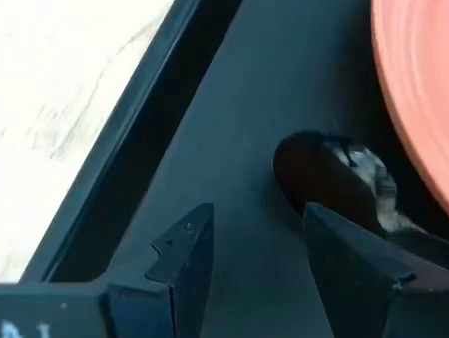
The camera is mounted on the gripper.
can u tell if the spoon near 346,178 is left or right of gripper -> right
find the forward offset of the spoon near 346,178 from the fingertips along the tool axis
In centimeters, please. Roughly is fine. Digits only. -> 1
